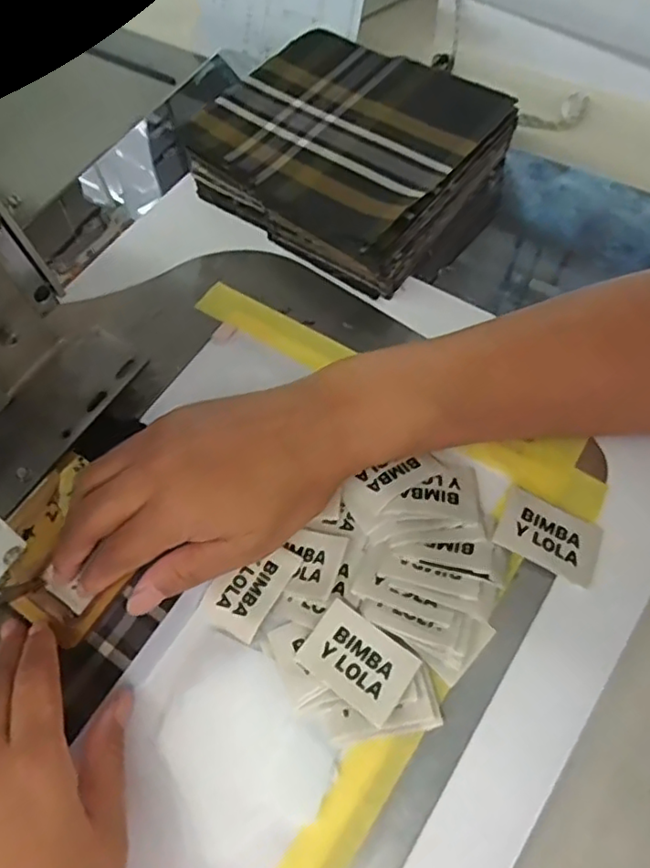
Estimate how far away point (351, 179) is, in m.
0.399
